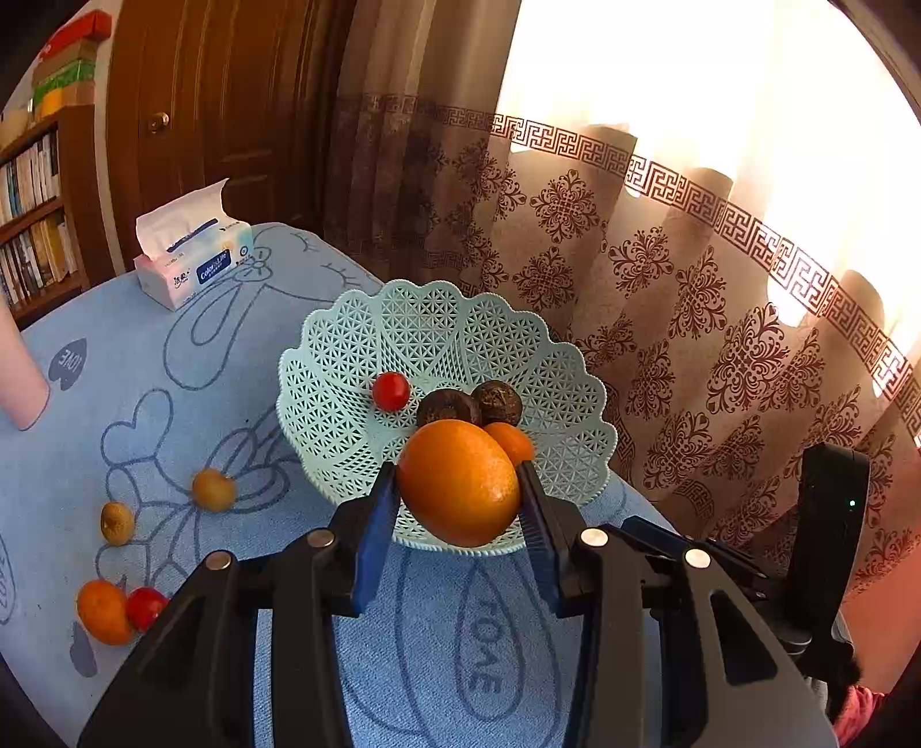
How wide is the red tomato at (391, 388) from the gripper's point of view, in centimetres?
2.6 cm
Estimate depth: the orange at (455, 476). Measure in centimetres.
9.9 cm
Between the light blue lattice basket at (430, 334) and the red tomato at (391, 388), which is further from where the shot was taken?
the light blue lattice basket
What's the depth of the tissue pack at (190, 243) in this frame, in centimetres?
27.3 cm
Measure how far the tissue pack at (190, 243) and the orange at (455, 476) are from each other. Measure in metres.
0.371 m
